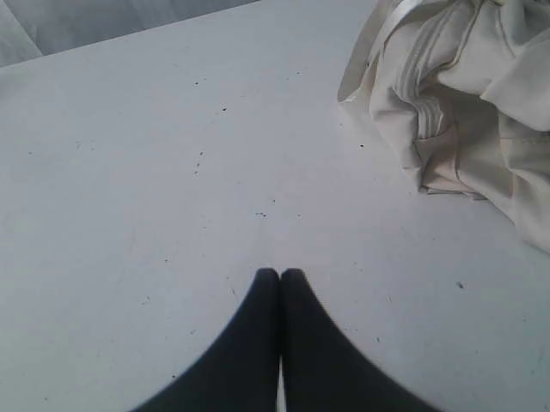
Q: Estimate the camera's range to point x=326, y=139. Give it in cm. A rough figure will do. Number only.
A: 37
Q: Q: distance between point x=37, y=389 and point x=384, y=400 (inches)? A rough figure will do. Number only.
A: 10
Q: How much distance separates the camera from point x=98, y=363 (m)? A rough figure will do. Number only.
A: 0.25
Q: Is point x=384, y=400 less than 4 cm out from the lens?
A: Nope.
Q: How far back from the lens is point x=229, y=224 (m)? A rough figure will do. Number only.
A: 0.31
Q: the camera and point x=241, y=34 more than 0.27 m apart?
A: Yep.
